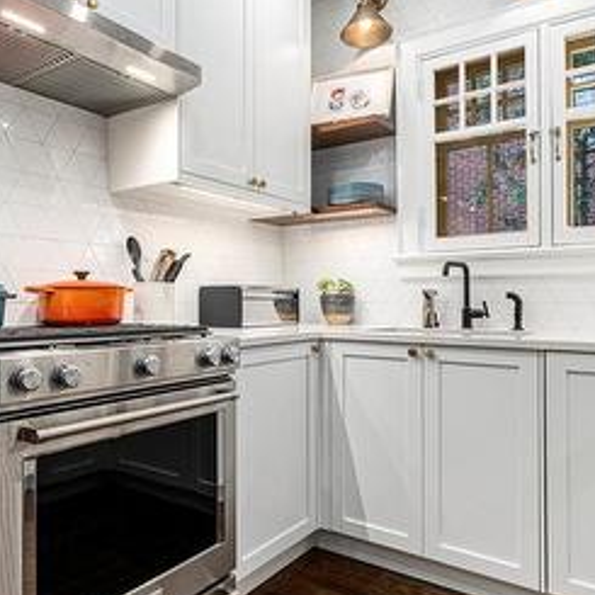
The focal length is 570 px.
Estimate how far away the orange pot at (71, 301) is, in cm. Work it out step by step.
Edges: (24, 290), (130, 290)
Real size ~ 32.1 cm
Size in pixels = 130 - 24 = 106 px
Distance = focal length * real size / size in pixels = 570 * 32.1 / 106 = 172.6 cm
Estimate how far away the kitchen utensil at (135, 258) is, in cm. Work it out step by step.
Edges: (131, 235), (141, 282)
Real size ~ 19.2 cm
Size in pixels = sqrt((141 - 131)**2 + (282 - 235)**2) = 48 px
Distance = focal length * real size / size in pixels = 570 * 19.2 / 48 = 228.0 cm
